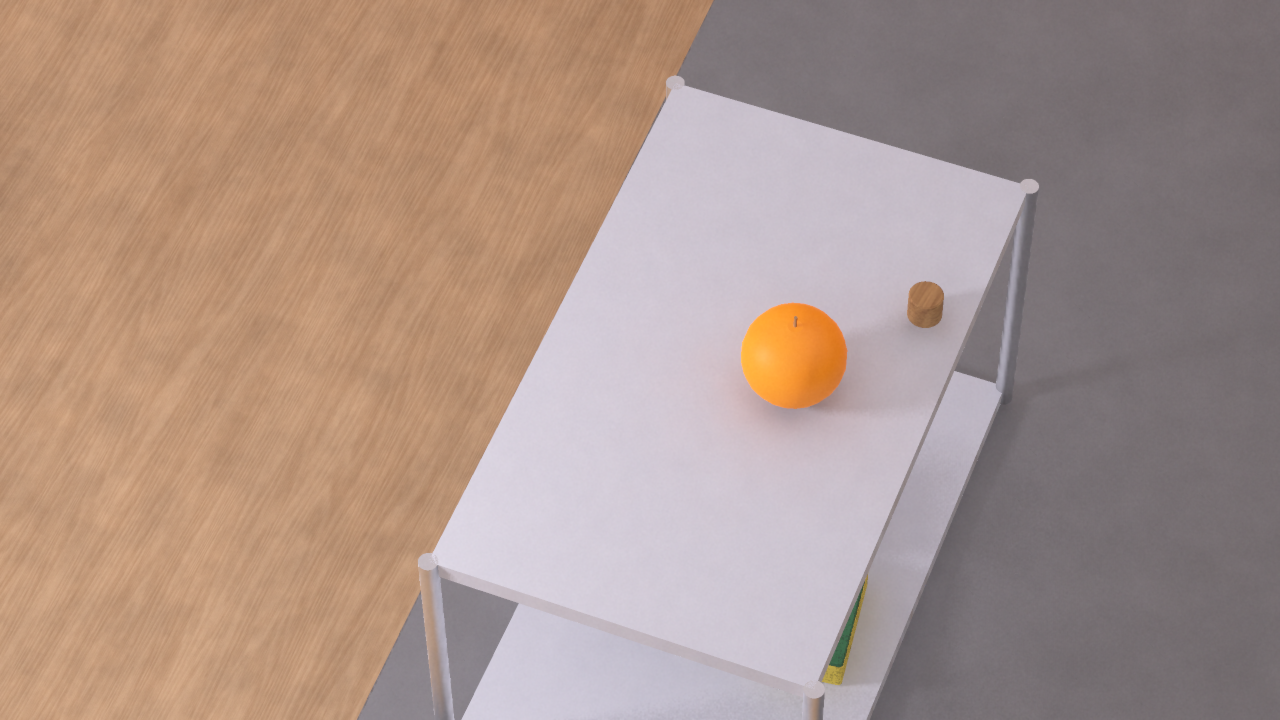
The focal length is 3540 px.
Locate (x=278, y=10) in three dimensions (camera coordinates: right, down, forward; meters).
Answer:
(-0.417, -0.403, 4.085)

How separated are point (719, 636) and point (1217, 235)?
778 mm

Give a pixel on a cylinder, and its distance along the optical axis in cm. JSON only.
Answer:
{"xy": [925, 304], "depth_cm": 263.2}

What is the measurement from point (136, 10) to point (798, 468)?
1.73 m

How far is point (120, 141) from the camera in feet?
13.02

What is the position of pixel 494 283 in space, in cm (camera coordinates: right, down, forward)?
(-15.8, -8.3, 384.3)

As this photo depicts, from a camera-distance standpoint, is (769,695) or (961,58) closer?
(769,695)

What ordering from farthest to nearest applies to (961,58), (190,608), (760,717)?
1. (190,608)
2. (961,58)
3. (760,717)

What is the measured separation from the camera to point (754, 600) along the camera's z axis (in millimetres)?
2507

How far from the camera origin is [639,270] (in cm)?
268.6

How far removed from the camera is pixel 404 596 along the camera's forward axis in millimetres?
3602

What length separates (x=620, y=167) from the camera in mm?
3939

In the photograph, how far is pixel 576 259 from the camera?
12.668ft

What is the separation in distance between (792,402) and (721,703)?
305 millimetres

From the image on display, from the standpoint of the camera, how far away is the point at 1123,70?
3168 mm

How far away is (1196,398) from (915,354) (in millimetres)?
409

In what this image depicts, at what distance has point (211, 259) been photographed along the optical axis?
3.87 meters

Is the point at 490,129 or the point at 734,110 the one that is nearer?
the point at 734,110
